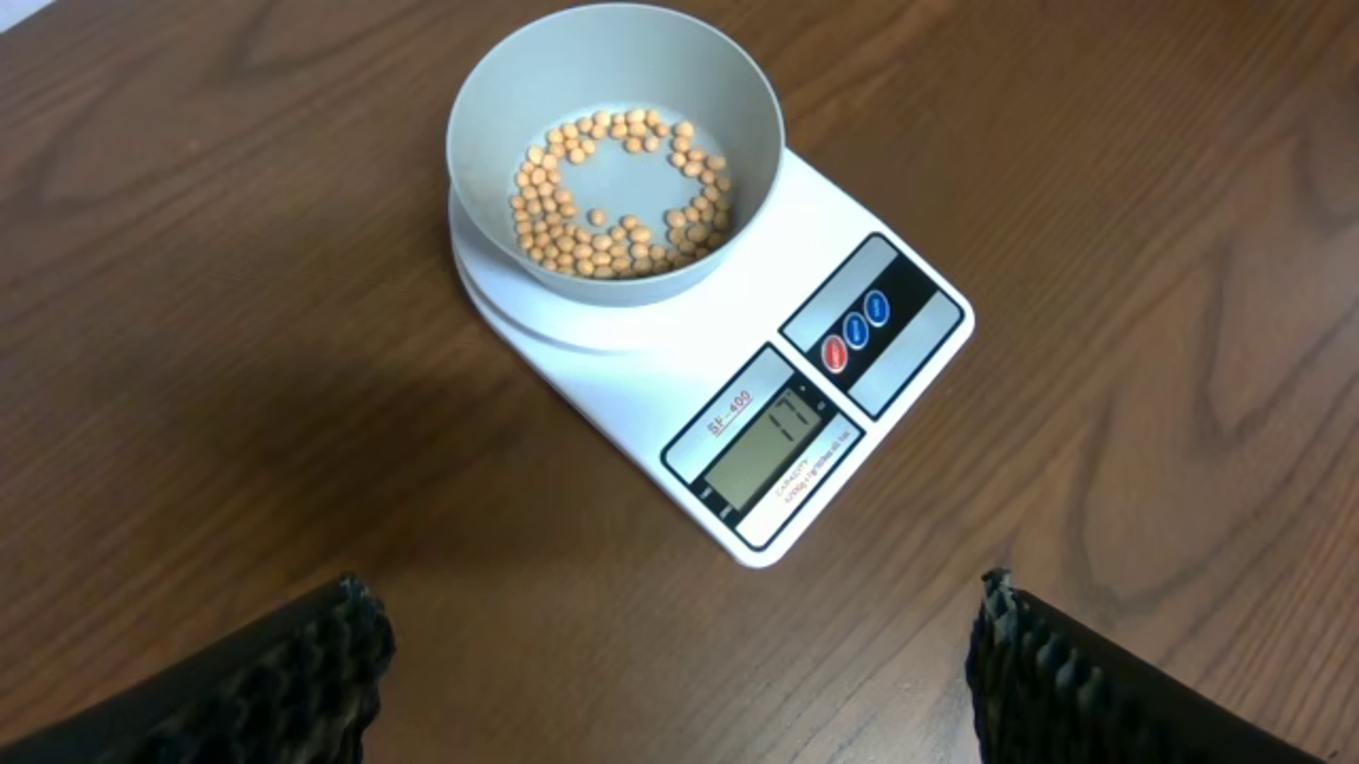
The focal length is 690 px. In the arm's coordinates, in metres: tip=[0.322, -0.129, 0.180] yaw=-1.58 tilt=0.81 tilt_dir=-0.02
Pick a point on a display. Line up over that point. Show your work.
Display: pixel (780, 431)
Where the gripper would land: (673, 635)
Gap right in the picture ≈ 0.042 m
Gap up in the picture ≈ 0.078 m
Picture right, in the arm's axes = (cos(yaw), sin(yaw)) = (cos(-1.58), sin(-1.58)) = (-0.009, -1.000)
Picture up, in the arm's axes = (-sin(yaw), cos(yaw)) = (1.000, -0.009)
Move = gap right × picture right + gap up × picture up = 0.042 × (-0.009, -1.000) + 0.078 × (1.000, -0.009) = (0.078, -0.043) m
Goal = tip + move = (0.322, -0.129) + (0.078, -0.043) = (0.400, -0.172) m
Distance to move = √(0.078² + (-0.043)²) = 0.089 m
Lined up before moving (within 0.02 m)? 0.089 ≥ 0.02, so no
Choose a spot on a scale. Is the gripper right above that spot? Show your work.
Scale: pixel (748, 380)
Where the gripper would land: (673, 635)
Gap right in the picture ≈ 0.029 m
Gap up in the picture ≈ 0.098 m
Picture right, in the arm's axes = (cos(yaw), sin(yaw)) = (cos(-1.58), sin(-1.58)) = (-0.009, -1.000)
Picture up, in the arm's axes = (-sin(yaw), cos(yaw)) = (1.000, -0.009)
Move = gap right × picture right + gap up × picture up = 0.029 × (-0.009, -1.000) + 0.098 × (1.000, -0.009) = (0.098, -0.030) m
Goal = tip + move = (0.322, -0.129) + (0.098, -0.030) = (0.420, -0.159) m
Distance to move = √(0.098² + (-0.030)²) = 0.102 m
Lined up (within 0.02 m)? 0.102 ≥ 0.02, so no
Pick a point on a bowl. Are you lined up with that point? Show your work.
Bowl: pixel (616, 56)
Where the gripper would land: (673, 635)
Gap right in the picture ≈ -0.026 m
Gap up in the picture ≈ 0.220 m
Picture right, in the arm's axes = (cos(yaw), sin(yaw)) = (cos(-1.58), sin(-1.58)) = (-0.009, -1.000)
Picture up, in the arm's axes = (-sin(yaw), cos(yaw)) = (1.000, -0.009)
Move = gap right × picture right + gap up × picture up = -0.026 × (-0.009, -1.000) + 0.220 × (1.000, -0.009) = (0.220, 0.024) m
Goal = tip + move = (0.322, -0.129) + (0.220, 0.024) = (0.542, -0.105) m
Distance to move = √(0.220² + 0.024²) = 0.221 m
Lined up (within 0.02 m)? 0.221 ≥ 0.02, so no
